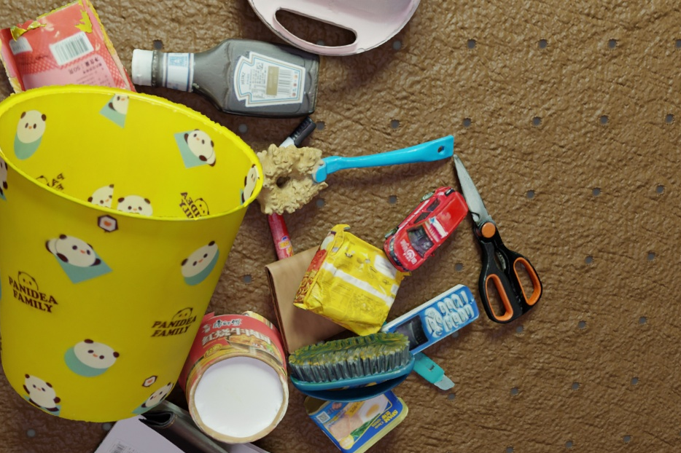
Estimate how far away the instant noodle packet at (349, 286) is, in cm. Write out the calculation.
Opposite edges: (348, 225), (309, 310)
True size: about 10.9 cm
Size in pixels = sqrt((348 - 309)^2 + (310 - 225)^2) = 94 px
Focal length: about 670 px
Distance from the camera = focal length * true size / size in pixels = 670 * 10.9 / 94 = 77.7 cm
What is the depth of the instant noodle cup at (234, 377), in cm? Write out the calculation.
Opposite edges: (234, 314), (234, 444)
True size: about 14.9 cm
Size in pixels = 444 - 314 = 130 px
Distance from the camera = focal length * true size / size in pixels = 670 * 14.9 / 130 = 76.8 cm
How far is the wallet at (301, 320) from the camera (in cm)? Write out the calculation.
Opposite edges: (287, 257), (315, 343)
True size: about 10.7 cm
Size in pixels = sqrt((315 - 287)^2 + (343 - 257)^2) = 90 px
Distance from the camera = focal length * true size / size in pixels = 670 * 10.7 / 90 = 79.7 cm
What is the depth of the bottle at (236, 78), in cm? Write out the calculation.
Opposite edges: (131, 67), (317, 84)
True size: about 20.0 cm
Size in pixels = sqrt((317 - 131)^2 + (84 - 67)^2) = 187 px
Distance from the camera = focal length * true size / size in pixels = 670 * 20.0 / 187 = 71.7 cm
